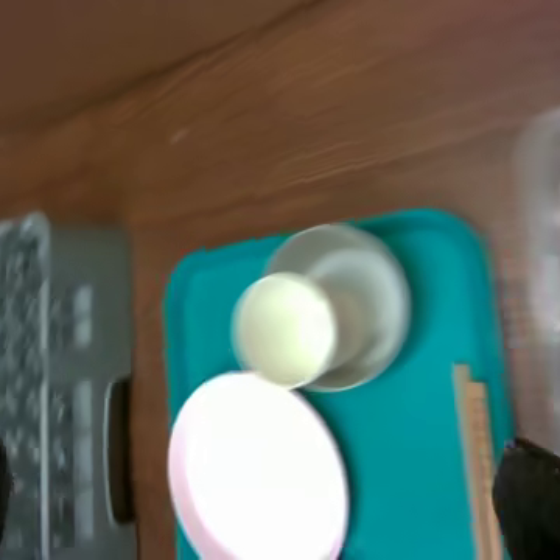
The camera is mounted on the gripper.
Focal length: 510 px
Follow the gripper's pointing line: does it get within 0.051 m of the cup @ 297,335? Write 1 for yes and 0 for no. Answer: 0
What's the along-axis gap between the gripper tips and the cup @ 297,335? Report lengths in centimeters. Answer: 22.0
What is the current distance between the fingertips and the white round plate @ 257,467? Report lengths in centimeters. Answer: 37.7
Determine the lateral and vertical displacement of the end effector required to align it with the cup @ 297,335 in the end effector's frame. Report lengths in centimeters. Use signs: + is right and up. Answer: (3.0, -10.4)
